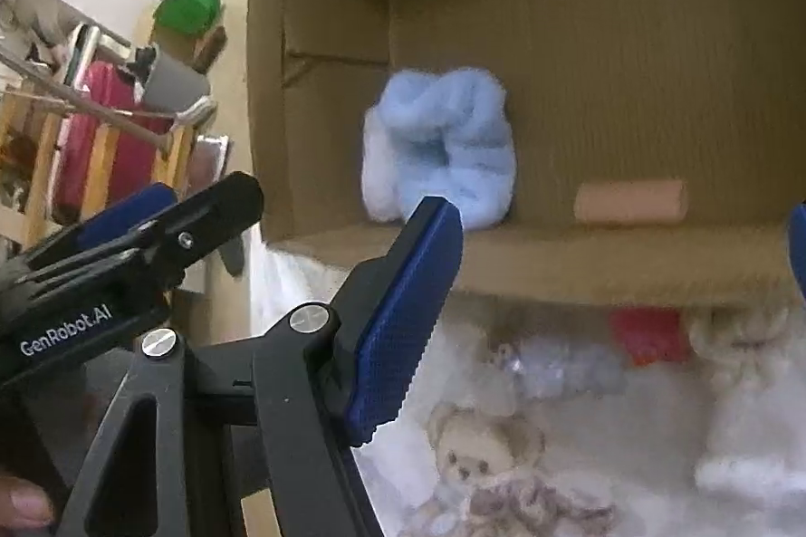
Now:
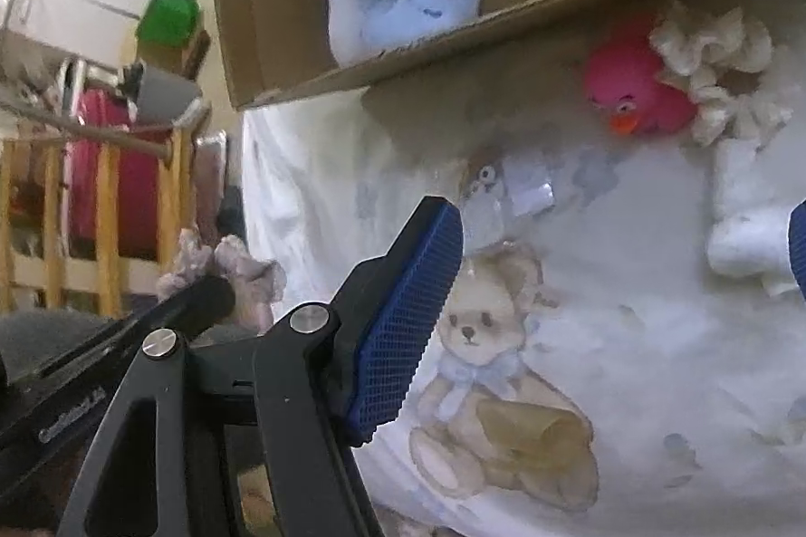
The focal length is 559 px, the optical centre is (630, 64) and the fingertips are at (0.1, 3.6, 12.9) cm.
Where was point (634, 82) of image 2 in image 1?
[658, 336]
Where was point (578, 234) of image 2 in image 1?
[582, 425]
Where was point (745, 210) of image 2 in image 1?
[736, 456]
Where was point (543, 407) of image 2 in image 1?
out of view
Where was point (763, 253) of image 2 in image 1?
[745, 488]
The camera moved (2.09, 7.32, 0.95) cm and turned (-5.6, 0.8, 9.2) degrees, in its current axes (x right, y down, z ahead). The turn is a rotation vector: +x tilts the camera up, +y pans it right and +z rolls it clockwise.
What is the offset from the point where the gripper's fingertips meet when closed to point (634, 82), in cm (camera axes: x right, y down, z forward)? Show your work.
In image 1: (658, 336)
Lens distortion: too large to triangulate
Estimated depth ~ 19.3 cm
Right of the camera = (x - centre x) * depth / focal length = (634 - 630) * 19.3 / 559 = 0.1 cm
Down from the camera = (y - centre y) * depth / focal length = (82 - 64) * 19.3 / 559 = 0.6 cm
Offset = (right, down, depth) - fingertips = (0.1, 0.6, 19.3) - (0.1, 3.6, 12.9) = (0.0, -3.0, 6.4) cm
Between the fingers? no
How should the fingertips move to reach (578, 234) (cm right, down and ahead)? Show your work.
In image 1: (582, 425)
Lens distortion: too large to triangulate
Estimated depth ~ 22.1 cm
Right of the camera ~ -2.1 cm
Down from the camera ~ 7.0 cm
Offset = (right, down, depth) - fingertips = (-2.1, 7.0, 22.1) - (0.1, 3.6, 12.9) = (-2.2, 3.4, 9.2) cm
Between the fingers? no
